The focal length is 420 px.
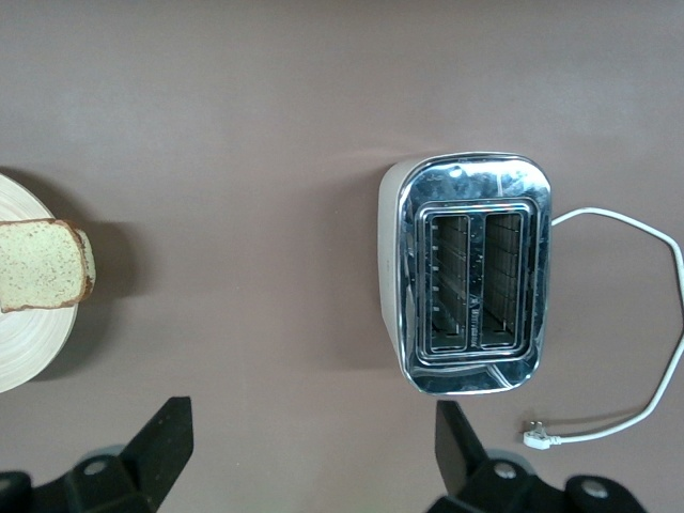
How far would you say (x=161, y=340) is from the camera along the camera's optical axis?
0.594 m

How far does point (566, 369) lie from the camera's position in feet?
2.065

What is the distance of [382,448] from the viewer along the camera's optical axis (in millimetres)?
647

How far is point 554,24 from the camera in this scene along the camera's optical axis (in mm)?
526

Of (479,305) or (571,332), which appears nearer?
(479,305)

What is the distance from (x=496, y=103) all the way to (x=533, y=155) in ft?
0.289

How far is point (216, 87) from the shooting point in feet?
1.722

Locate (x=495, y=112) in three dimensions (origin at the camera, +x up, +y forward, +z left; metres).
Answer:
(0.193, 0.546, -0.200)

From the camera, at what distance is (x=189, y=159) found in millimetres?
542

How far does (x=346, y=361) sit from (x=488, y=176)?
0.350 m

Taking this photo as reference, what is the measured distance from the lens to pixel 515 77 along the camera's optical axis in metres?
0.538

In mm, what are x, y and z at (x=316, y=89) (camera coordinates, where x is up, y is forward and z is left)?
(218, 530, 36)

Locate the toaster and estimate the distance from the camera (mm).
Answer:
(469, 279), 411 mm

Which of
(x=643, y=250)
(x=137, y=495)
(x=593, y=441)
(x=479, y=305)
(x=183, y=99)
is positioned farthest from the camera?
(x=593, y=441)

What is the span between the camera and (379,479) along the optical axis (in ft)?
2.162

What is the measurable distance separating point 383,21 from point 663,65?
0.375 metres

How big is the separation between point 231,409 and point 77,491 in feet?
1.847

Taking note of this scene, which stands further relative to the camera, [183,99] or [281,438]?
[281,438]
